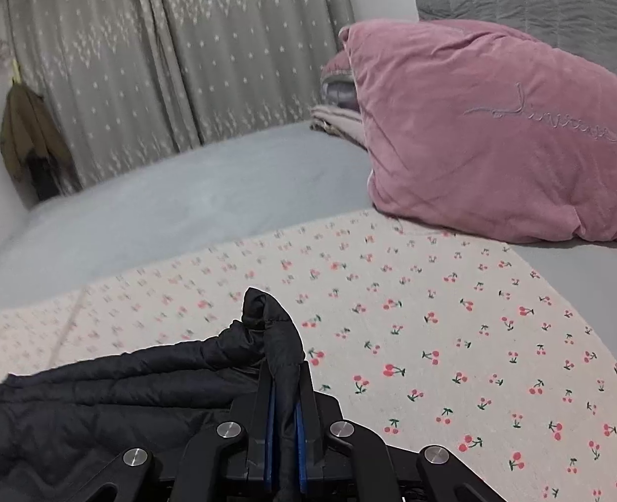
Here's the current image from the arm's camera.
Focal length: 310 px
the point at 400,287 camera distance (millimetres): 307
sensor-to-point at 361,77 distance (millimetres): 431
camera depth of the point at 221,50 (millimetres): 1626
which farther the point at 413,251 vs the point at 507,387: point at 413,251
